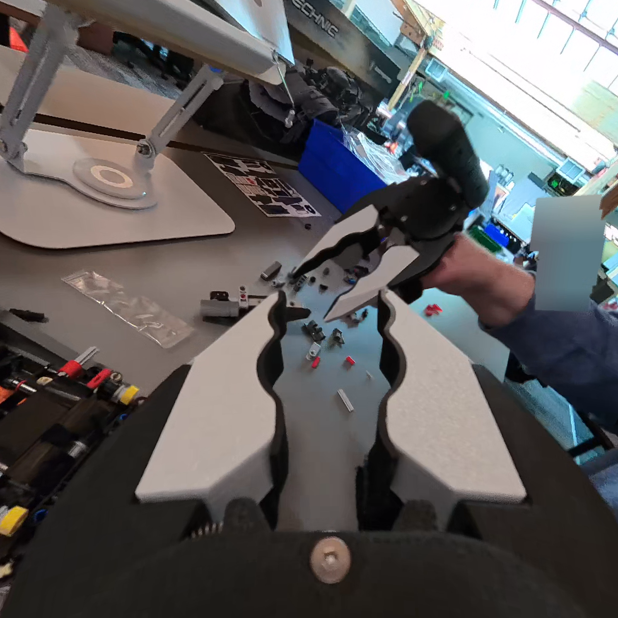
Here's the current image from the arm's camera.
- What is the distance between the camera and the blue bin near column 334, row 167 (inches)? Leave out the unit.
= 26.8
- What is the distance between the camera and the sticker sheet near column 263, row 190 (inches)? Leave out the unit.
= 22.5
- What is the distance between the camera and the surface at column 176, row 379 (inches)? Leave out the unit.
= 3.5
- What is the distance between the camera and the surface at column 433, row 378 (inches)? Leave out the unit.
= 3.3
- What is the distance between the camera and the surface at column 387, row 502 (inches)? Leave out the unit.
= 9.5
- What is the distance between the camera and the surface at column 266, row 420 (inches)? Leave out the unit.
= 3.0
